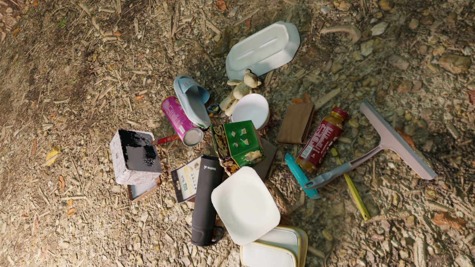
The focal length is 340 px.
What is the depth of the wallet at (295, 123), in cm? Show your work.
Opposite edges: (303, 103), (289, 143)
Actual size ≈ 11.5 cm
Size in pixels = sqrt((303 - 289)^2 + (143 - 103)^2) = 42 px
Depth = focal length * actual size / size in pixels = 340 * 11.5 / 42 = 93.1 cm
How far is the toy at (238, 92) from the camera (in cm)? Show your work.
Opposite edges: (255, 74), (221, 109)
Actual size ≈ 15.2 cm
Size in pixels = sqrt((255 - 221)^2 + (109 - 74)^2) = 49 px
Depth = focal length * actual size / size in pixels = 340 * 15.2 / 49 = 105.5 cm
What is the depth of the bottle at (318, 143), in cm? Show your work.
Opposite edges: (342, 109), (303, 168)
Actual size ≈ 17.9 cm
Size in pixels = sqrt((342 - 303)^2 + (168 - 109)^2) = 71 px
Depth = focal length * actual size / size in pixels = 340 * 17.9 / 71 = 85.7 cm
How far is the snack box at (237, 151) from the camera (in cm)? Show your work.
Opposite edges: (211, 124), (231, 174)
Actual size ≈ 13.7 cm
Size in pixels = sqrt((231 - 211)^2 + (174 - 124)^2) = 54 px
Depth = focal length * actual size / size in pixels = 340 * 13.7 / 54 = 86.3 cm
